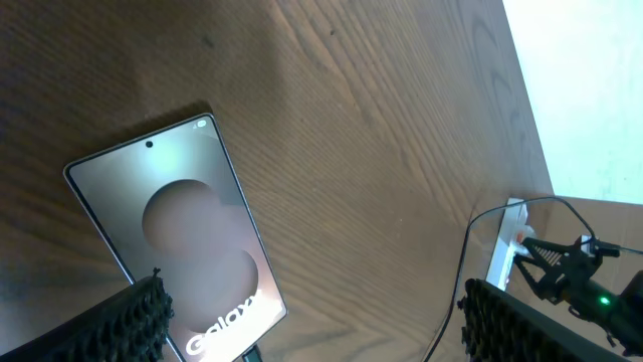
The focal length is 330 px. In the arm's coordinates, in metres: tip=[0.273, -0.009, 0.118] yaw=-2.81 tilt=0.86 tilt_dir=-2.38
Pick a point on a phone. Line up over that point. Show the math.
Phone: pixel (157, 187)
Spot straight below the gripper: (164, 222)
Error right in the picture ≈ -0.003 m
Error up in the picture ≈ 0.019 m
Picture right, in the arm's axes = (cos(yaw), sin(yaw)) = (cos(-2.81), sin(-2.81)) = (-0.946, -0.326)
Picture up, in the arm's axes = (-sin(yaw), cos(yaw)) = (0.326, -0.946)
Move = error right × picture right + error up × picture up = -0.003 × (-0.946, -0.326) + 0.019 × (0.326, -0.946) = (0.009, -0.017) m
New position = tip + move = (0.273, -0.009) + (0.009, -0.017) = (0.282, -0.026) m
Distance to move = √(0.009² + (-0.017)²) = 0.019 m
Lined up to begin with (within 0.02 m)? 0.019 < 0.02, so yes
